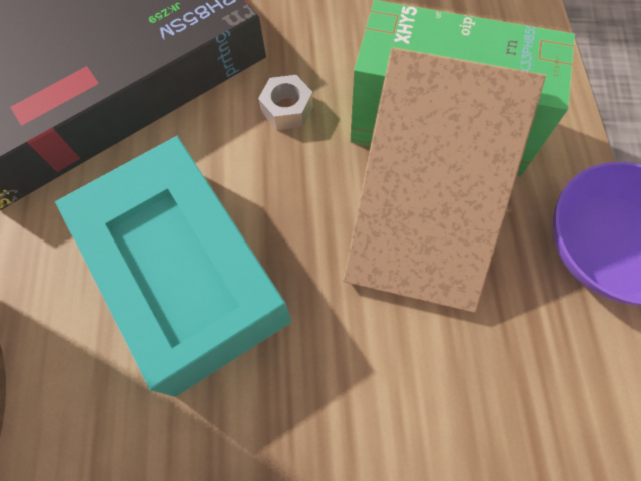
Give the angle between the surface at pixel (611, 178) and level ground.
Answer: 65 degrees
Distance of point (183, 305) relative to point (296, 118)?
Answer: 9.0 cm
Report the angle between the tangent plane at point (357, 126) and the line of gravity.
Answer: 0 degrees
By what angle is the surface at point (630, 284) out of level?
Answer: 0 degrees
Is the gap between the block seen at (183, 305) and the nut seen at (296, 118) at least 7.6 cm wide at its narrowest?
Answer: No
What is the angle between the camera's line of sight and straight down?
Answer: 22 degrees
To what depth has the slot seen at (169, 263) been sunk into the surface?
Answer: 0.4 cm
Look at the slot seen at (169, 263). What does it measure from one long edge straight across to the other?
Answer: 2.4 cm
